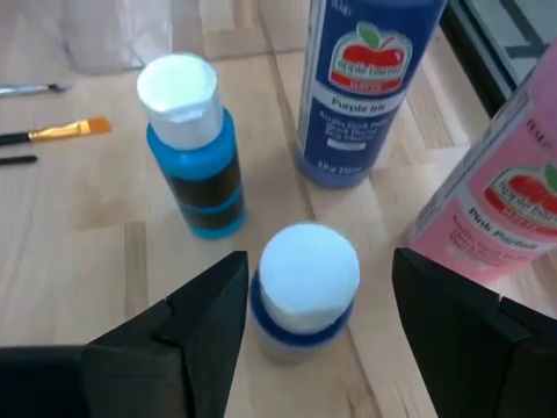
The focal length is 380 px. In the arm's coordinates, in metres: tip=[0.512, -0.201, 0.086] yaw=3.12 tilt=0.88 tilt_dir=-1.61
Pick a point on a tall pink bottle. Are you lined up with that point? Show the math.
Tall pink bottle: pixel (550, 174)
Going straight down, the gripper lands at: (329, 270)
Error right in the picture ≈ 0.062 m
Error up in the picture ≈ 0.022 m
Picture right, in the arm's axes = (cos(yaw), sin(yaw)) = (cos(3.12), sin(3.12)) = (-1.000, 0.022)
Picture up, in the arm's axes = (-sin(yaw), cos(yaw)) = (-0.022, -1.000)
Move = error right × picture right + error up × picture up = 0.062 × (-1.000, 0.022) + 0.022 × (-0.022, -1.000) = (-0.062, -0.021) m
Goal = tip + move = (0.512, -0.201) + (-0.062, -0.021) = (0.450, -0.222) m
Distance to move = √((-0.062)² + (-0.021)²) = 0.065 m
Lined up (within 0.02 m)? 0.065 ≥ 0.02, so no
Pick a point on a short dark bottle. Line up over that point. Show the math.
Short dark bottle: pixel (305, 288)
Going straight down, the gripper lands at: (329, 270)
Error right in the picture ≈ -0.008 m
Error up in the picture ≈ -0.007 m
Picture right, in the arm's axes = (cos(yaw), sin(yaw)) = (cos(3.12), sin(3.12)) = (-1.000, 0.022)
Picture up, in the arm's axes = (-sin(yaw), cos(yaw)) = (-0.022, -1.000)
Move = error right × picture right + error up × picture up = -0.008 × (-1.000, 0.022) + (-0.007) × (-0.022, -1.000) = (0.008, 0.007) m
Goal = tip + move = (0.512, -0.201) + (0.008, 0.007) = (0.520, -0.194) m
Distance to move = √(0.008² + 0.007²) = 0.011 m
Lined up before moving (within 0.02 m)? 0.011 < 0.02, so yes
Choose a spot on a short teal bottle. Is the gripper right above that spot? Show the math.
Short teal bottle: pixel (193, 152)
Going straight down, the gripper lands at: (329, 270)
Error right in the picture ≈ -0.048 m
Error up in the picture ≈ 0.049 m
Picture right, in the arm's axes = (cos(yaw), sin(yaw)) = (cos(3.12), sin(3.12)) = (-1.000, 0.022)
Picture up, in the arm's axes = (-sin(yaw), cos(yaw)) = (-0.022, -1.000)
Move = error right × picture right + error up × picture up = -0.048 × (-1.000, 0.022) + 0.049 × (-0.022, -1.000) = (0.047, -0.050) m
Goal = tip + move = (0.512, -0.201) + (0.047, -0.050) = (0.559, -0.251) m
Distance to move = √(0.047² + (-0.050)²) = 0.069 m
Lined up (within 0.02 m)? 0.069 ≥ 0.02, so no
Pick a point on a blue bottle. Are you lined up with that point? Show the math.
Blue bottle: pixel (370, 81)
Going straight down, the gripper lands at: (329, 270)
Error right in the picture ≈ 0.019 m
Error up in the picture ≈ 0.077 m
Picture right, in the arm's axes = (cos(yaw), sin(yaw)) = (cos(3.12), sin(3.12)) = (-1.000, 0.022)
Picture up, in the arm's axes = (-sin(yaw), cos(yaw)) = (-0.022, -1.000)
Move = error right × picture right + error up × picture up = 0.019 × (-1.000, 0.022) + 0.077 × (-0.022, -1.000) = (-0.021, -0.077) m
Goal = tip + move = (0.512, -0.201) + (-0.021, -0.077) = (0.491, -0.278) m
Distance to move = √((-0.021)² + (-0.077)²) = 0.080 m
Lined up (within 0.02 m)? 0.080 ≥ 0.02, so no
